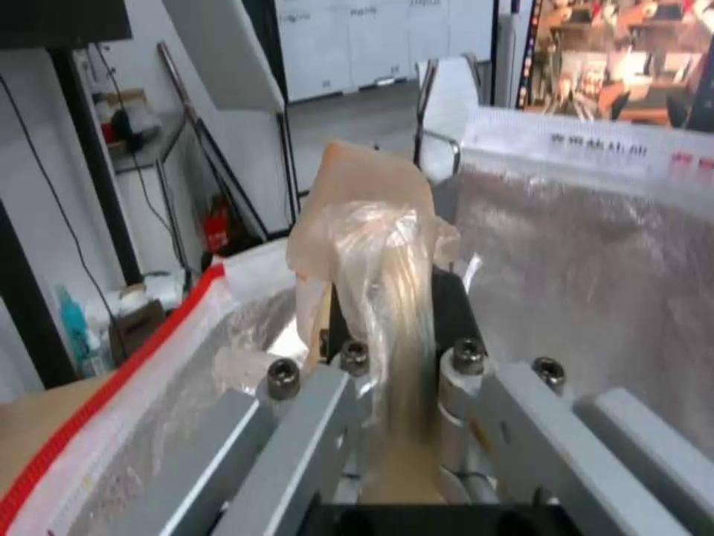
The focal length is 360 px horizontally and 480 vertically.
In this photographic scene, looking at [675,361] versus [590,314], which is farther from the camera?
[590,314]

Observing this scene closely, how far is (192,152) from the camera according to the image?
2380 millimetres

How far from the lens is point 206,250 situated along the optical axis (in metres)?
2.345

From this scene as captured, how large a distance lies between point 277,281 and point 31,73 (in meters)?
1.209

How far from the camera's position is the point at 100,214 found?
1.248m

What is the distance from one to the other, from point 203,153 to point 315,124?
0.811m

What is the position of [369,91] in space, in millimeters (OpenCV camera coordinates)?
(94, -973, 2758)

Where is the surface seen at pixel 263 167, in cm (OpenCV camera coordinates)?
(-69.9, -53.3, 272.1)

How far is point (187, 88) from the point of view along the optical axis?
242.8 cm

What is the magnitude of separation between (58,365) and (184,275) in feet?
1.767

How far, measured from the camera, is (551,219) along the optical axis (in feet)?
0.941

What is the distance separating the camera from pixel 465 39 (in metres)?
2.676

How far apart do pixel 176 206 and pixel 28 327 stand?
1.165 meters

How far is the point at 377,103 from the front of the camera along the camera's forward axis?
2813 mm

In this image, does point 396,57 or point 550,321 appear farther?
point 396,57

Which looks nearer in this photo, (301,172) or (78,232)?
(78,232)

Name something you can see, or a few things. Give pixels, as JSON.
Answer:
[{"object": "knotted clear bag", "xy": [372, 237]}]

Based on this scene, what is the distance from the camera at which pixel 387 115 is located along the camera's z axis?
2.869m
